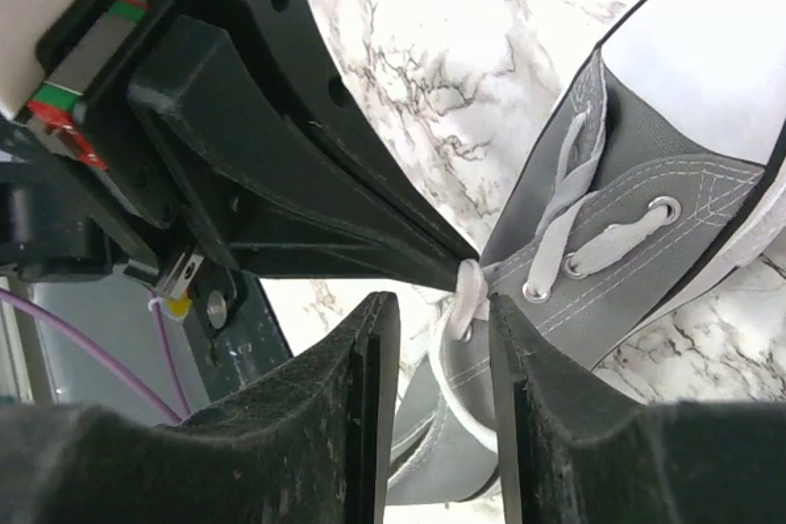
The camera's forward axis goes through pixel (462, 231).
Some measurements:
### With x right, y down, z forward as the camera axes, give the position of the top metal eyelet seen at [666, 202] relative to the gripper's fingertips in centimetres.
(6.6, -2.7, 2.0)

### What are the components, in centimetres, of the vector that starts at the fingertips and ends at the shoe? Use camera axes x right, y down, z forward.
(7.1, -4.6, 1.6)

